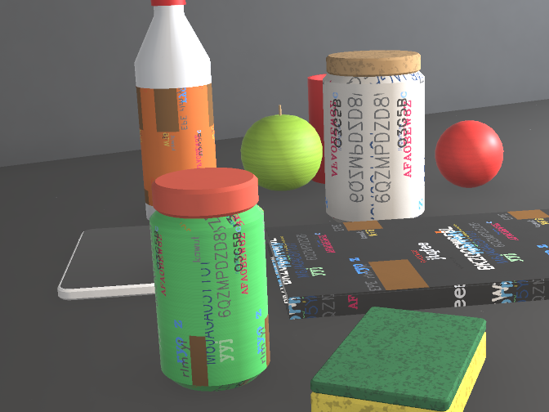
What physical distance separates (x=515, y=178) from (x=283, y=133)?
25.0 cm

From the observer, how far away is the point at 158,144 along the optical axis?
77.2 centimetres

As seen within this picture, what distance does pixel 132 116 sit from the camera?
1.127 metres

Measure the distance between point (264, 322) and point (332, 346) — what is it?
0.063 meters

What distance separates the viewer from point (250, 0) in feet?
3.825

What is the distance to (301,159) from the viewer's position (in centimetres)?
85.5

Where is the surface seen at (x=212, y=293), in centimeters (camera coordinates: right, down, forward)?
(-3.1, 4.4, 44.6)

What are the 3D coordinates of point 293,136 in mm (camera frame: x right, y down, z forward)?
(19, -67, 854)

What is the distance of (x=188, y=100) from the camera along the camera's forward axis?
2.501 ft

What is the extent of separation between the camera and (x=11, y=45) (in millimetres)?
1043

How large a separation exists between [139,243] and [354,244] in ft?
0.575

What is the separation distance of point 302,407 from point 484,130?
477 millimetres

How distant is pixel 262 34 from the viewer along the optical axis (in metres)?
1.184

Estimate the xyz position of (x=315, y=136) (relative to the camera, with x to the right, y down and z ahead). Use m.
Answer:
(0.041, -0.069, 0.874)

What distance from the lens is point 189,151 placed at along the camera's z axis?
0.773 meters

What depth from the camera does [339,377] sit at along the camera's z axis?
42.0 centimetres

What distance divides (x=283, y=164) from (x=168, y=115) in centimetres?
13.9

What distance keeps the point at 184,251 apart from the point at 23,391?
4.84 inches
